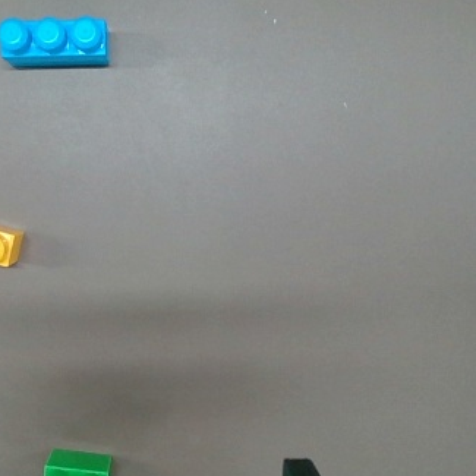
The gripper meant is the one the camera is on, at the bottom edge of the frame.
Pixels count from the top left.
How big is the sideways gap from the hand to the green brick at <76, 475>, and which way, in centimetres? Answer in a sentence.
Lining my fingers up with the green brick at <76, 475> takes a sideways move of 6.5 centimetres to the left.
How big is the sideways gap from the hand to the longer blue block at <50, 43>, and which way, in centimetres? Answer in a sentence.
Lining my fingers up with the longer blue block at <50, 43> takes a sideways move of 8.0 centimetres to the left.
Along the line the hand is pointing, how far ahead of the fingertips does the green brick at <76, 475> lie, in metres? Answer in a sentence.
The axial distance from the jaws to the green brick at <76, 475> is 0.368 metres.
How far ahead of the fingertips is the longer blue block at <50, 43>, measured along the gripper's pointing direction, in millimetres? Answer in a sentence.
The remaining forward travel before the fingers are even with the longer blue block at <50, 43> is 345 millimetres.
